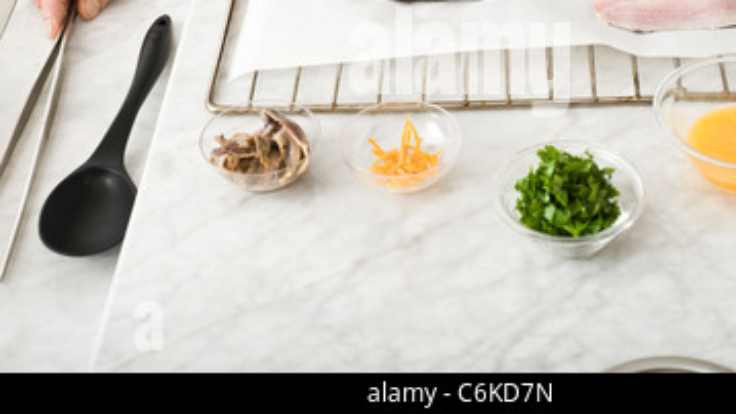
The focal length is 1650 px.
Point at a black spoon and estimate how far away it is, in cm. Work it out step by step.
Pixel: (105, 171)
Edge pixels: (66, 255), (169, 17)
Size in pixels = sqrt((169 - 66)^2 + (255 - 17)^2) = 259 px
Real size: about 16.8 cm
Depth = focal length * real size / size in pixels = 1650 * 16.8 / 259 = 107.0 cm
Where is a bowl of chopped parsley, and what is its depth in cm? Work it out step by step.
Pixel: (568, 195)
Edge pixels: (495, 189), (644, 203)
Size in pixels = sqrt((644 - 495)^2 + (203 - 189)^2) = 150 px
Real size: about 9.0 cm
Depth = focal length * real size / size in pixels = 1650 * 9.0 / 150 = 99.0 cm
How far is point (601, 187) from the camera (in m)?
0.987
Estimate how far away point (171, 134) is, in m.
1.083
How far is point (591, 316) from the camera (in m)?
0.959
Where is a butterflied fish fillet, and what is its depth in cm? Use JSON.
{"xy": [700, 1], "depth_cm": 111.8}
